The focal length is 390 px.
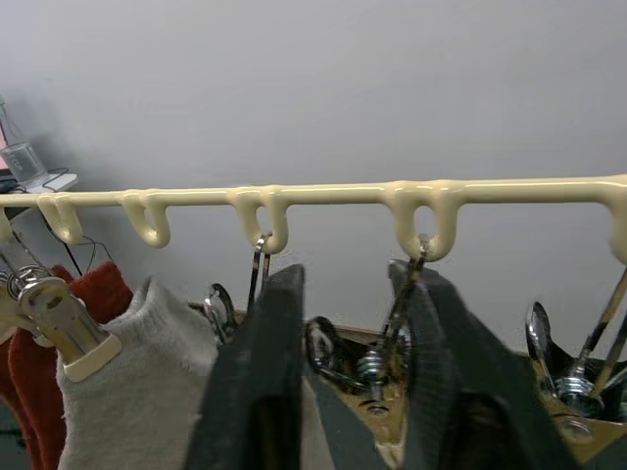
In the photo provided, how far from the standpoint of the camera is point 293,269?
0.300 ft

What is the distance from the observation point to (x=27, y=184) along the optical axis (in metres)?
0.966

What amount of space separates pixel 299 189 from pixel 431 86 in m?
0.679

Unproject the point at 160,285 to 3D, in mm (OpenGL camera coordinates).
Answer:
(-61, -20, -150)

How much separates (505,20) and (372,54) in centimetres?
22.0

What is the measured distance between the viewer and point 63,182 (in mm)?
947

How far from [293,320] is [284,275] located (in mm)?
17

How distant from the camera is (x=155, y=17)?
0.779 meters

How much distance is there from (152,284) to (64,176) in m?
1.033

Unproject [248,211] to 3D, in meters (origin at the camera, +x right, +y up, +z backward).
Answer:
(-0.022, 0.008, -0.125)

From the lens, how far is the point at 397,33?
66.8 cm

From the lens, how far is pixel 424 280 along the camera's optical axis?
3.33 inches

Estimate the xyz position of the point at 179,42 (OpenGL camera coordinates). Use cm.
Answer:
(-28.3, 40.3, -79.3)

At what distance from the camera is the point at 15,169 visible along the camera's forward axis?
954 millimetres

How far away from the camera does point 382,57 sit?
69.8 cm

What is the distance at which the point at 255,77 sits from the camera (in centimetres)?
78.8
